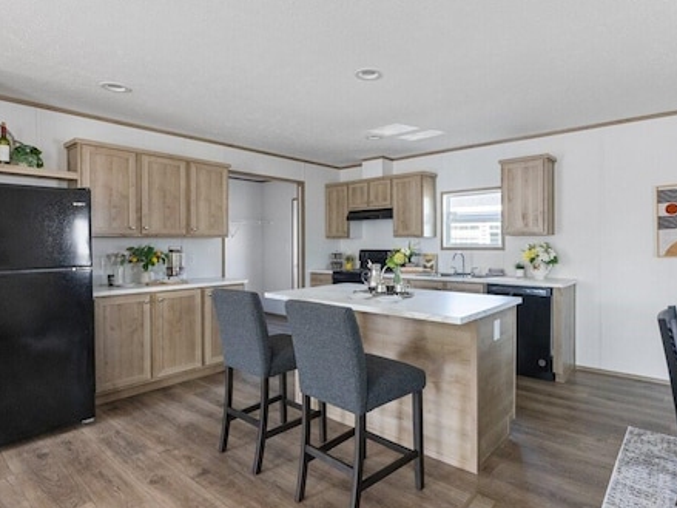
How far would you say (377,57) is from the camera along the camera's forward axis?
8.71 feet

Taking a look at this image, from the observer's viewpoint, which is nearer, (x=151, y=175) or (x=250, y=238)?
(x=151, y=175)

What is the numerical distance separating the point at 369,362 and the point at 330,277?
3.62 meters

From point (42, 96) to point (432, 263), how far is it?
173 inches

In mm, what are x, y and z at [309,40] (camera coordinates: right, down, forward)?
(-166, -1266, 2455)

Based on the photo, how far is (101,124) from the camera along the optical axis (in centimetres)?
414

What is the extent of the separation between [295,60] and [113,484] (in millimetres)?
2757

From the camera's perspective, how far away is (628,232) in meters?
3.91

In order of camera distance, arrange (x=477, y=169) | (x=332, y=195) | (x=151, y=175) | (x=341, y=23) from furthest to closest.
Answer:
(x=332, y=195)
(x=477, y=169)
(x=151, y=175)
(x=341, y=23)

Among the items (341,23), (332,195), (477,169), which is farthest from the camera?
(332,195)

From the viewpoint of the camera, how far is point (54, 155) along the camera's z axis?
12.8ft

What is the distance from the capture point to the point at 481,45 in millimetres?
2440

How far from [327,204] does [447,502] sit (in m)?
4.74

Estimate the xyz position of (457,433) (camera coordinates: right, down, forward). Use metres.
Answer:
(0.73, 1.08, 2.49)

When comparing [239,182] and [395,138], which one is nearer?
[395,138]

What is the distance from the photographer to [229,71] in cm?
296

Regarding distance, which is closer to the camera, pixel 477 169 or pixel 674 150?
pixel 674 150

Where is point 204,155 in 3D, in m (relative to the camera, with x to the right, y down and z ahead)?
(-1.54, -1.15, 4.92)

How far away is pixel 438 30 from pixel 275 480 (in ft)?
8.88

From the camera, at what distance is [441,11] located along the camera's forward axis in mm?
2085

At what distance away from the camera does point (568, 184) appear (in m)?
4.28

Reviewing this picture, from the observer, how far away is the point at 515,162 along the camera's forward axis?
14.5 ft

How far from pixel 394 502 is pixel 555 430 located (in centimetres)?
145
